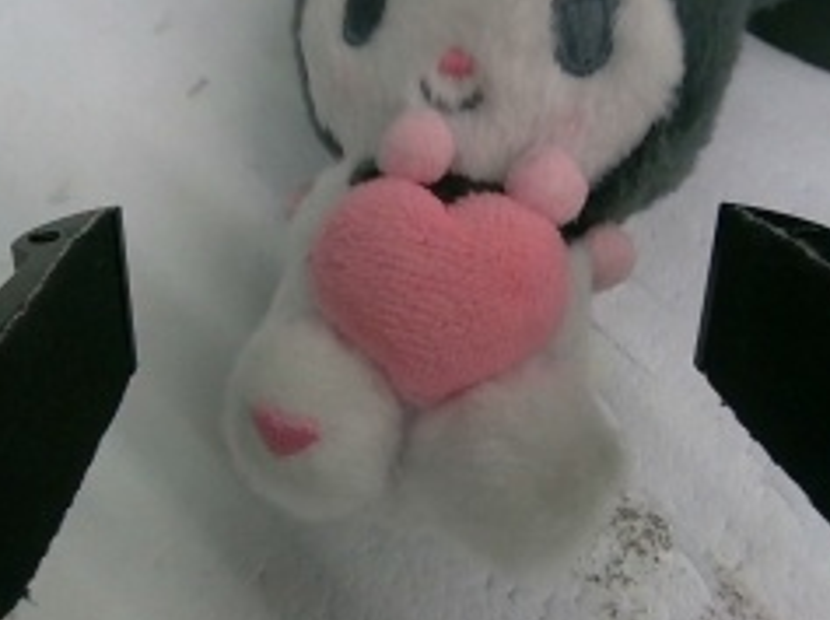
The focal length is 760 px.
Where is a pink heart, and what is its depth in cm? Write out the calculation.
Pixel: (436, 278)
Edges: (356, 190), (524, 358)
Span in the image = √((524 − 356)² + (358 − 190)²) = 238 px
True span ≈ 2.7 cm
Depth = focal length × true span / span in the image = 760 × 2.7 / 238 = 8.6 cm
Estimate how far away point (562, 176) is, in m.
0.090
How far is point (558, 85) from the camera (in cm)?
9.2
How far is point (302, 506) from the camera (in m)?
0.089
